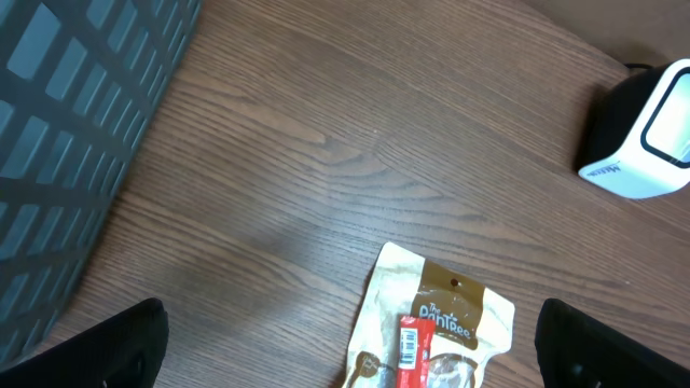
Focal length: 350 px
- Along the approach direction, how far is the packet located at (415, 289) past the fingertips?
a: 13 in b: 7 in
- b
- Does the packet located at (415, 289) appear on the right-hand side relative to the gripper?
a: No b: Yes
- b
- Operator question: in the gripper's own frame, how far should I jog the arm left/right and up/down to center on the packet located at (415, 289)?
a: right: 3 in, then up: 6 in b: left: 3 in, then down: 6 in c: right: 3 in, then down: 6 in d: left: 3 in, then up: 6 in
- c
